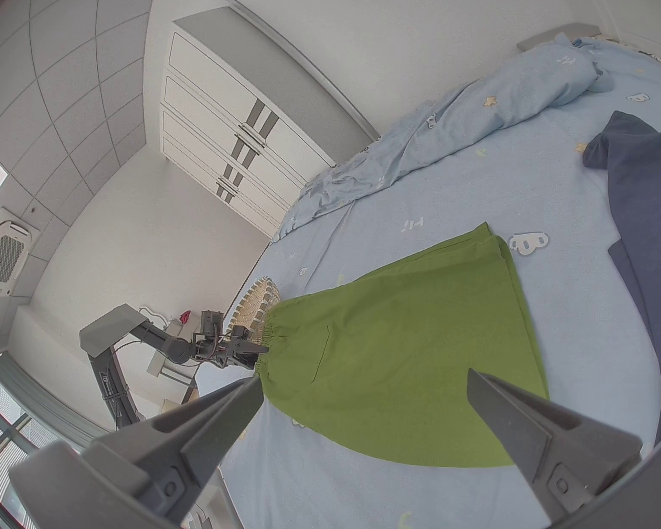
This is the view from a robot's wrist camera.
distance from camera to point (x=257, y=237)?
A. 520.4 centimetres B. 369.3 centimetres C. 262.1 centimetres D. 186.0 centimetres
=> B.
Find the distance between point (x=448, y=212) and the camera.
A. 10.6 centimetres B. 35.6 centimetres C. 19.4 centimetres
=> B.
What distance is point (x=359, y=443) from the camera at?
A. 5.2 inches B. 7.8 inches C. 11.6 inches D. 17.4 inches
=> B.
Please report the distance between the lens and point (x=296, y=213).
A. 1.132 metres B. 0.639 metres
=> A.
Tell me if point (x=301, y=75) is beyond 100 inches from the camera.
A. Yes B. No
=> B.
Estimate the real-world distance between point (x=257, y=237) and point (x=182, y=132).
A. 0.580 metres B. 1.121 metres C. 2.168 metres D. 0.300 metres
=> C.
